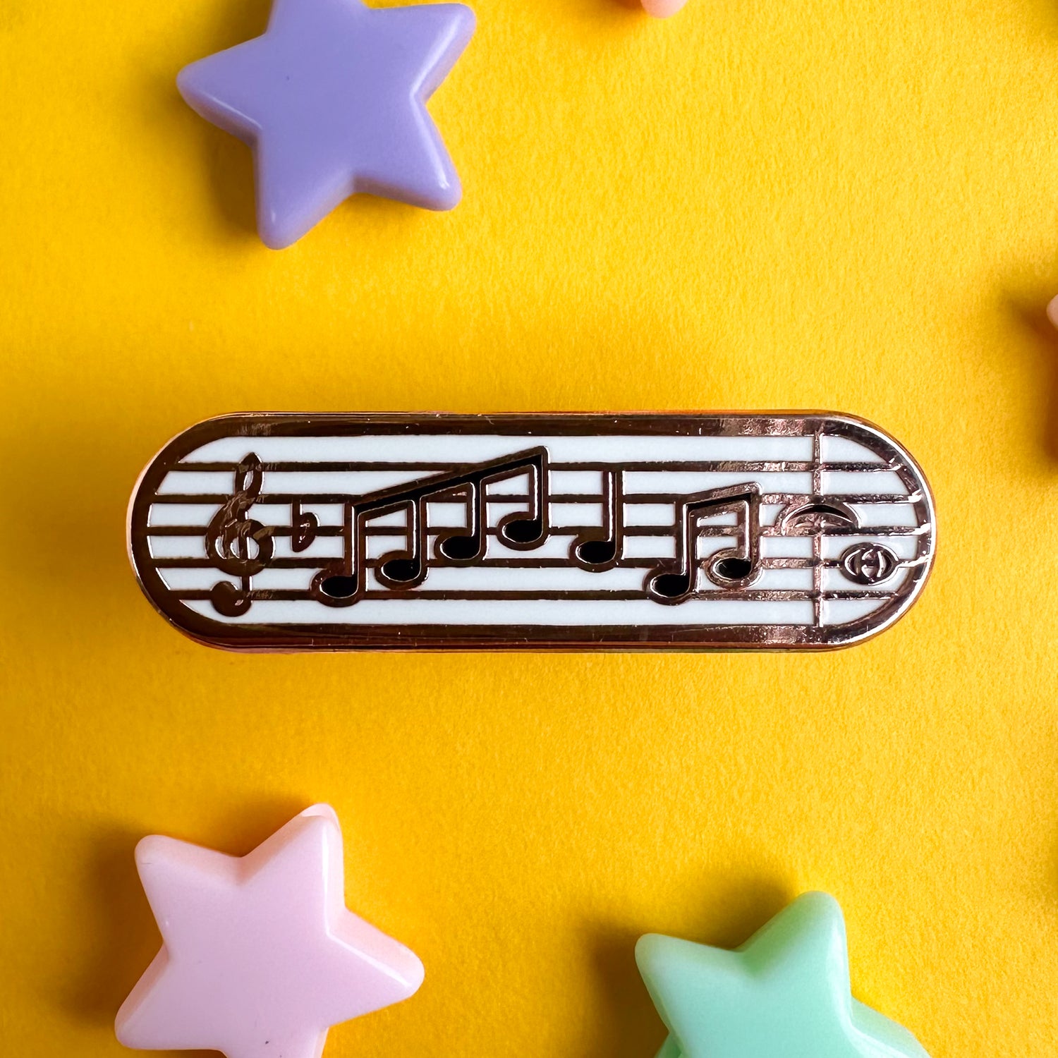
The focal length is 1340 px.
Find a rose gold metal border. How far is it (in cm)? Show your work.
Pixel: (528, 634)
Opposite edges: (128, 545), (934, 539)
Span in the image = sqrt((934 - 128)^2 + (545 - 539)^2) = 806 px
Real span: about 3.8 cm
Depth = focal length * real span / span in the image = 1340 * 3.8 / 806 = 6.3 cm
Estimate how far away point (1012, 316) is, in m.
0.07
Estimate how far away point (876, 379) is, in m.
0.07
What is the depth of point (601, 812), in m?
0.07
